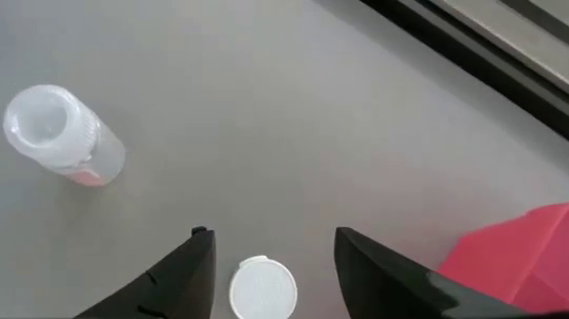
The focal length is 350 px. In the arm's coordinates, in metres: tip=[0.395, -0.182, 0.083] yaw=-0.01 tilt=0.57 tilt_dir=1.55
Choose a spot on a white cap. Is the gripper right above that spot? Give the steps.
White cap: at (263, 288)
Where the gripper would land: (268, 256)
Gap right in the image: about -0.004 m
Gap up in the image: about -0.017 m
Image right, in the arm's axes = (cos(yaw), sin(yaw)) = (cos(-0.01), sin(-0.01)) = (1.000, -0.010)
Image up, in the arm's axes = (-sin(yaw), cos(yaw)) = (0.010, 1.000)
Move = gap right * image right + gap up * image up = -0.004 * (1.000, -0.010) + (-0.017) * (0.010, 1.000) = (-0.004, -0.017) m
Target = tip + move = (0.395, -0.182) + (-0.004, -0.017) = (0.391, -0.199) m
Distance to move = sqrt((-0.004)^2 + (-0.017)^2) = 0.017 m
Lined up (within 0.02 m)? 0.017 < 0.02, so yes
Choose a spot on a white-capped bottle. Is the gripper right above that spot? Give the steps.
White-capped bottle: at (56, 131)
Where the gripper would land: (268, 256)
Gap right in the image: about -0.091 m
Gap up in the image: about 0.048 m
Image right, in the arm's axes = (cos(yaw), sin(yaw)) = (cos(-0.01), sin(-0.01)) = (1.000, -0.010)
Image up, in the arm's axes = (-sin(yaw), cos(yaw)) = (0.010, 1.000)
Move = gap right * image right + gap up * image up = -0.091 * (1.000, -0.010) + 0.048 * (0.010, 1.000) = (-0.091, 0.049) m
Target = tip + move = (0.395, -0.182) + (-0.091, 0.049) = (0.304, -0.133) m
Distance to move = sqrt((-0.091)^2 + 0.049^2) = 0.103 m
Lined up (within 0.02 m)? 0.103 >= 0.02, so no
